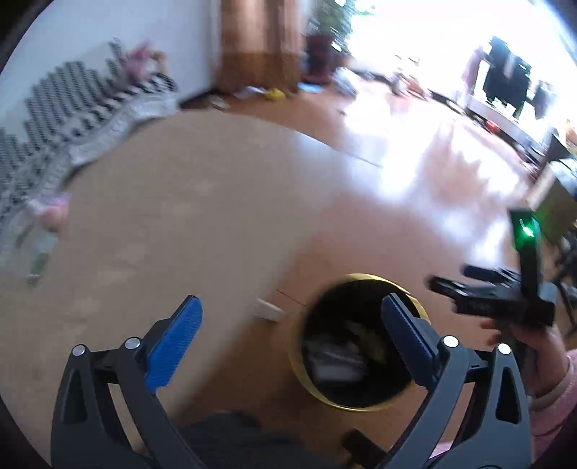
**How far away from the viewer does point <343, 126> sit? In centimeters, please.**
The depth is 133.9 cm.

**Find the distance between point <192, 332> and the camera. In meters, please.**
Somewhere near 0.092 m.

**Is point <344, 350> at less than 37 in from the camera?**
yes

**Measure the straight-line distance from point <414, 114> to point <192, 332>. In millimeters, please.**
Approximately 2340 mm.

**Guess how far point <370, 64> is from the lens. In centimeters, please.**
Depth: 205.6 cm.

